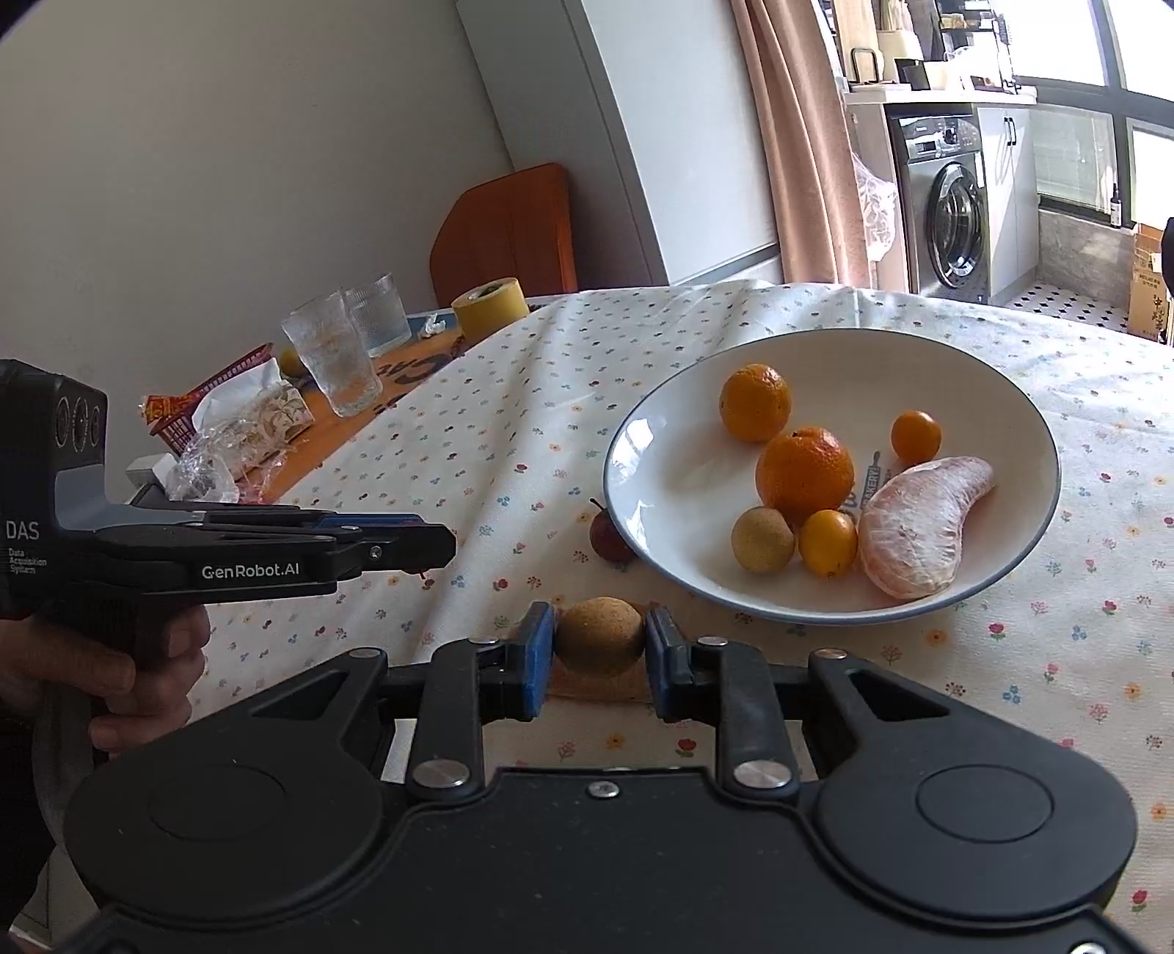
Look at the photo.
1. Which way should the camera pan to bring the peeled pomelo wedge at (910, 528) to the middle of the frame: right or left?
right
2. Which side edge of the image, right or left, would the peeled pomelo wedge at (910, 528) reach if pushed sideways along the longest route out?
left
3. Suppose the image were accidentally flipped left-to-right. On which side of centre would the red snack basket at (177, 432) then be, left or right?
right
